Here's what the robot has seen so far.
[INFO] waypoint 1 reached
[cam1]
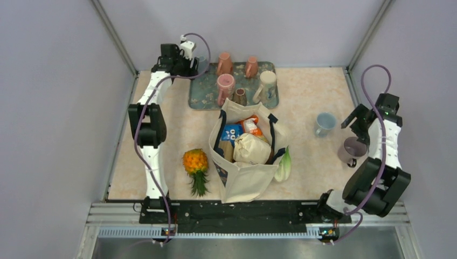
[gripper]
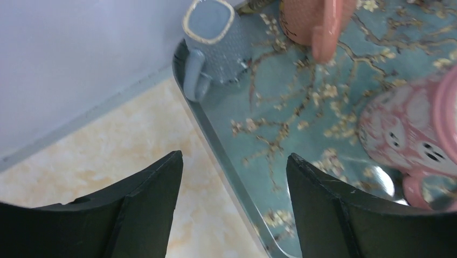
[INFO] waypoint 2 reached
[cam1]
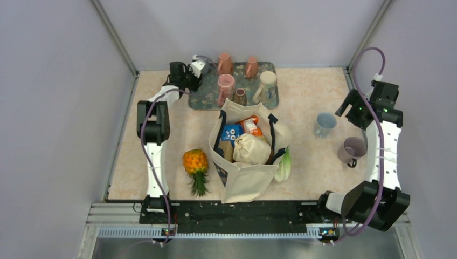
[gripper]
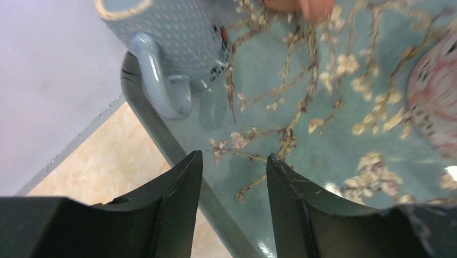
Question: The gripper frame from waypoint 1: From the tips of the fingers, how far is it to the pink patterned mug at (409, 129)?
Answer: 13.6 centimetres

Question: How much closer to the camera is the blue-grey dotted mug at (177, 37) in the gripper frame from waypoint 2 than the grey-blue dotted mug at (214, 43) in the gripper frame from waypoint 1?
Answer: 5.8 centimetres

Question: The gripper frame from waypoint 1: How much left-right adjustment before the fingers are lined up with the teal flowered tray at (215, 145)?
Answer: left by 1.9 centimetres

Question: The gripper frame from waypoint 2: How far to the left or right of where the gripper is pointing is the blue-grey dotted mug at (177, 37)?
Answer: left by 3.2 centimetres

